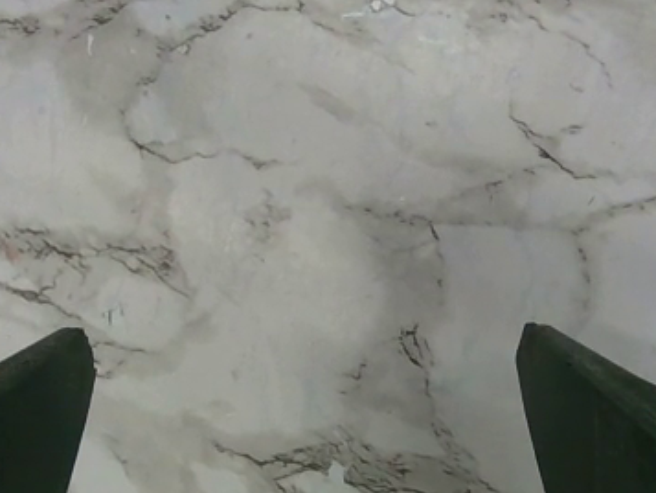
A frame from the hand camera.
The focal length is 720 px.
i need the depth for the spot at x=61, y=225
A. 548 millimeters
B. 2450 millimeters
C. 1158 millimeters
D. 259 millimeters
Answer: D
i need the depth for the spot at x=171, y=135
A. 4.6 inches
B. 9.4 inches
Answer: B
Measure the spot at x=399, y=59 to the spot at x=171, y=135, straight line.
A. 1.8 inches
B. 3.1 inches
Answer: B
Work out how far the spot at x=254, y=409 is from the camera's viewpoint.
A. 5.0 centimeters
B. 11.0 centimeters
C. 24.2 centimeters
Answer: C
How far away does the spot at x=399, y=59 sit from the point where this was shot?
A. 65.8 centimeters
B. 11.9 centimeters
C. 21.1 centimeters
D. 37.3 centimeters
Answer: C
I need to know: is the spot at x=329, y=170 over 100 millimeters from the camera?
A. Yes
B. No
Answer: A
